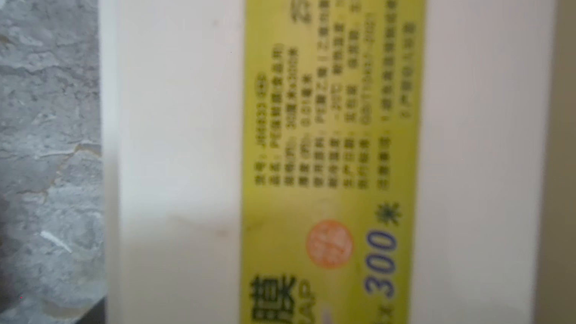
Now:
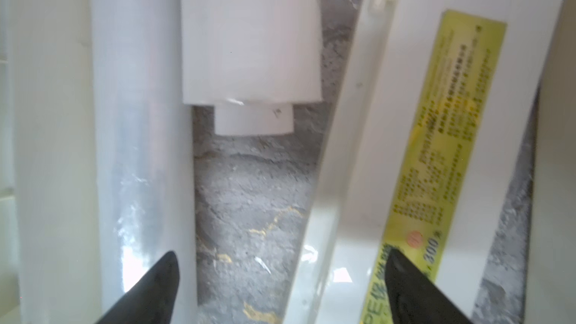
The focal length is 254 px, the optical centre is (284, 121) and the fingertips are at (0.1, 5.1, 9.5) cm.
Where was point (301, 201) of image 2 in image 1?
[95, 133]
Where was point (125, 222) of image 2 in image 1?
out of view
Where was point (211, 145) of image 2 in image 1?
out of view
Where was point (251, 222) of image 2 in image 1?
[18, 179]
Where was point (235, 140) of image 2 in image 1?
out of view
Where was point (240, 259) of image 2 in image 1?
[17, 239]
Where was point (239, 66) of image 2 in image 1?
out of view
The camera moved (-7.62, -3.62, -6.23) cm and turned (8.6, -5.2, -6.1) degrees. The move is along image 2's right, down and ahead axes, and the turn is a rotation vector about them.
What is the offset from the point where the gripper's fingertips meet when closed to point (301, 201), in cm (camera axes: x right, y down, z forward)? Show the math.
In image 1: (95, 133)
Lens distortion: small
Without the rotation = (95, 133) rotated by (-8.6, 5.2, 6.1) degrees = (124, 152)
Parallax in x = 124 - 301 = -177 px
Pixels from centre = 124 - 284 = -160 px
Depth = (focal length * move right - pixels from centre * move ahead) / parallax = (254 * (-7.62) - (-160) * (-6.23)) / (-177) = (-1935.48 - 996.8) / (-177) = -2932.28 / (-177) = 16.6 cm
Right of the camera ≈ 1.1 cm
Down from the camera ≈ 4.8 cm
Offset = (right, down, depth) - fingertips = (1.1, 4.8, 16.6) - (0.1, 5.1, 9.5) = (1.0, -0.3, 7.1) cm
Is that point where the fingertips would close? no
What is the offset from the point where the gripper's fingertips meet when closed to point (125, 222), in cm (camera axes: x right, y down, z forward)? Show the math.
In image 1: out of view, so can't triangulate
Depth by eye ≈ 11.4 cm
Right of the camera ≈ -7.1 cm
Down from the camera ≈ 4.2 cm
Offset = (right, down, depth) - fingertips = (-7.1, 4.2, 11.4) - (0.1, 5.1, 9.5) = (-7.2, -0.9, 1.9) cm
Is that point where the fingertips would close? no
